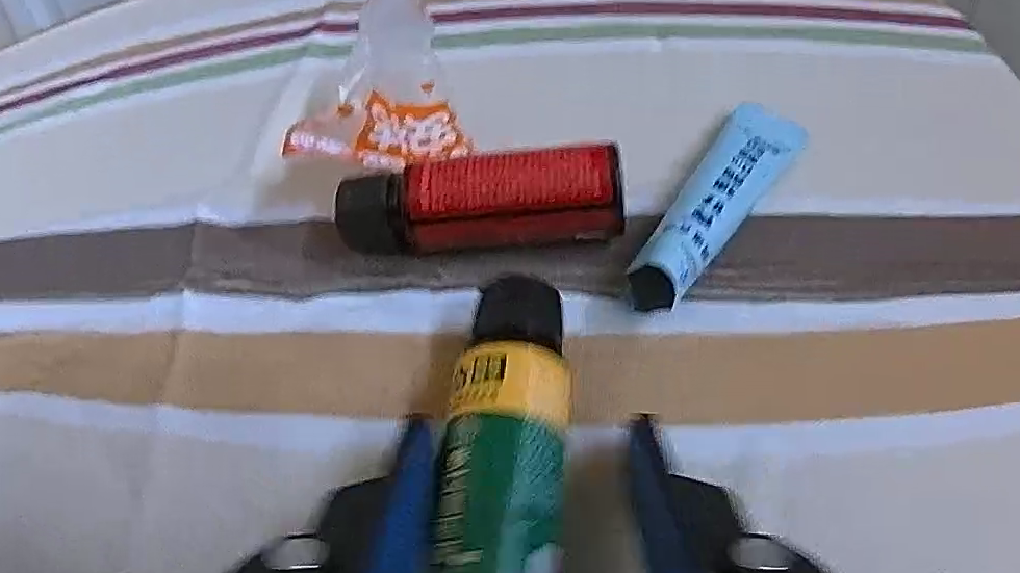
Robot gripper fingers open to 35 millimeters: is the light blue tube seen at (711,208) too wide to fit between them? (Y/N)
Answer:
N
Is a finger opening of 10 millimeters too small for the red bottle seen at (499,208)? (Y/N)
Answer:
Y
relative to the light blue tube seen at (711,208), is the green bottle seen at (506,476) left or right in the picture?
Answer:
Left
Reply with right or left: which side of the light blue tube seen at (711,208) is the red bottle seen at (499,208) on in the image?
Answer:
Left
